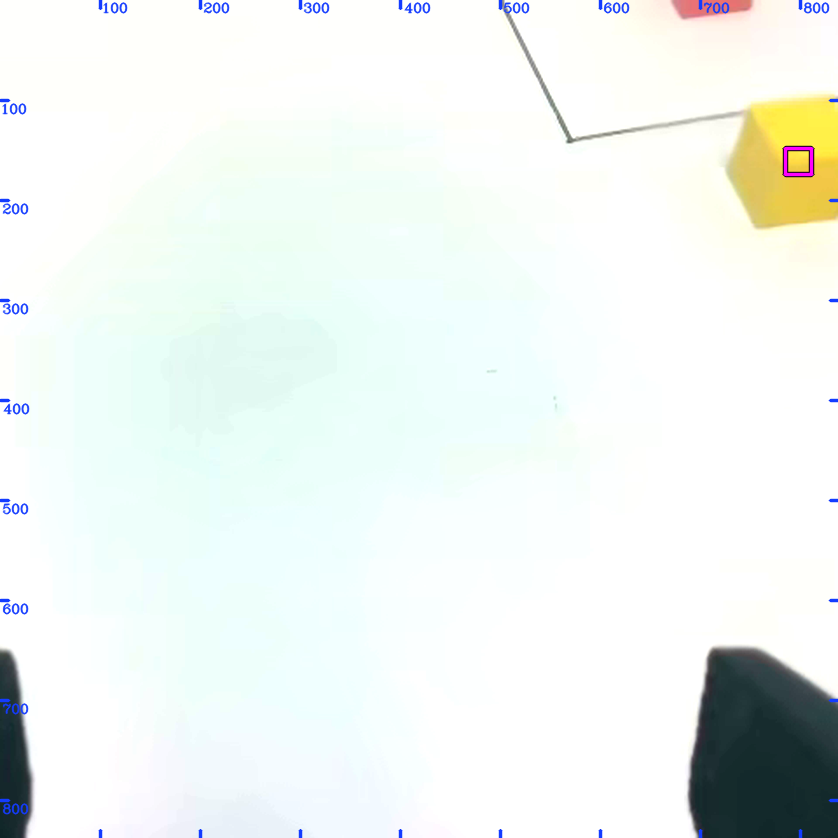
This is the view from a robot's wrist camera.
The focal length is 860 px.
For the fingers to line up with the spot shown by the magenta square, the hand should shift 177 mm right.
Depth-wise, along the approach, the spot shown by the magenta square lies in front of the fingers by 257 mm.
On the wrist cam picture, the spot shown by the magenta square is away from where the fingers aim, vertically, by 30 mm up.
